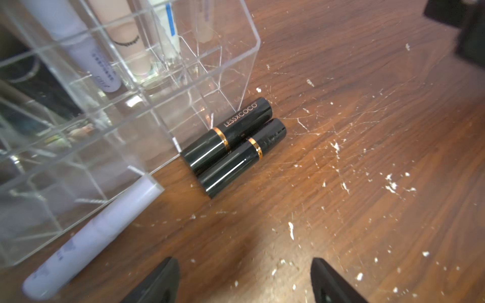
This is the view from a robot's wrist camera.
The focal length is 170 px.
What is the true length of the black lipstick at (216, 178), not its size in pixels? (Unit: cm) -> It's about 8.0 cm long.
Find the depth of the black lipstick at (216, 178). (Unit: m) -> The depth is 0.123 m.
